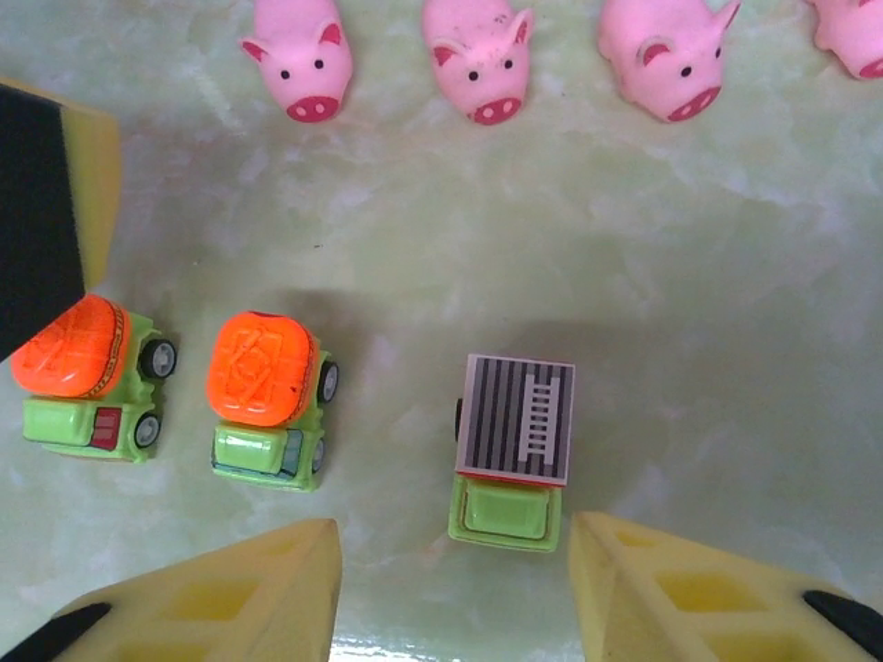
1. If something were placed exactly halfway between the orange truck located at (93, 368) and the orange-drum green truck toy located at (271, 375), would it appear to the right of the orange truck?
Yes
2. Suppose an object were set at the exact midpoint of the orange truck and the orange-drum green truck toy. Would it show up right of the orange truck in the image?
Yes
